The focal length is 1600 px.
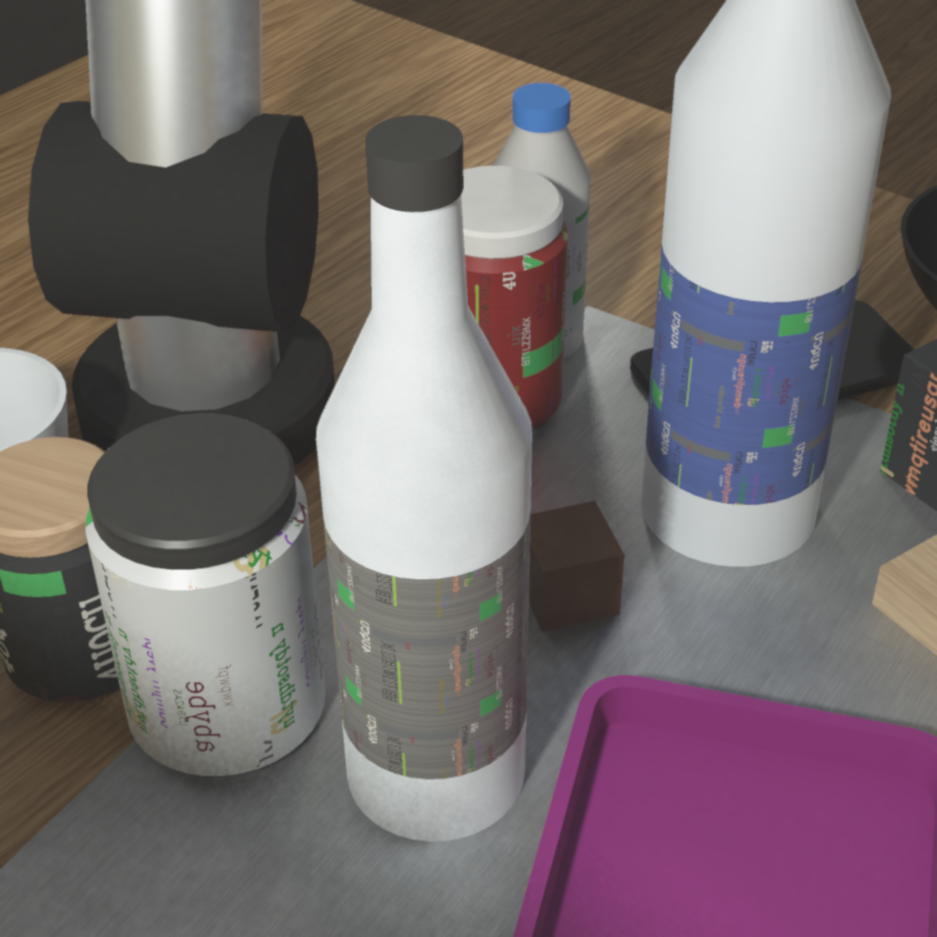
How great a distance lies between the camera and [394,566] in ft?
1.83

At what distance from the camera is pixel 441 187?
48.8 cm

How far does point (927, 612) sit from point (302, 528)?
0.960 feet

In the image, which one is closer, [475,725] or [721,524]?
[475,725]

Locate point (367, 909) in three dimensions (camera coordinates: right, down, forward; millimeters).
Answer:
(-40, 174, 633)

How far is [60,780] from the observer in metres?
0.68

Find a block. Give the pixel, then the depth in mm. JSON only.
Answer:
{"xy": [573, 567], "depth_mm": 725}

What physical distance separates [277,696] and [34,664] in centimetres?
11.6

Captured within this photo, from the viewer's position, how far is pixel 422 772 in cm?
62.9

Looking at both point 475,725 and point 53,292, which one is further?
point 53,292

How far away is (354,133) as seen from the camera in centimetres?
111.0

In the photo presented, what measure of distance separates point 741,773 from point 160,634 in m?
0.25

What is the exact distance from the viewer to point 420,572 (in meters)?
0.56

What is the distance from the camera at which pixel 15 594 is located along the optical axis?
668 mm

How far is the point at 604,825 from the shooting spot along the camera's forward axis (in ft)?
2.16

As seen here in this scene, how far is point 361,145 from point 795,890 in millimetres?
637

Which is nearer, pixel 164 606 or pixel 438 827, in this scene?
pixel 164 606

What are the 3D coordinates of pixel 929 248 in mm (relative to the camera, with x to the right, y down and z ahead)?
(272, -130, 946)
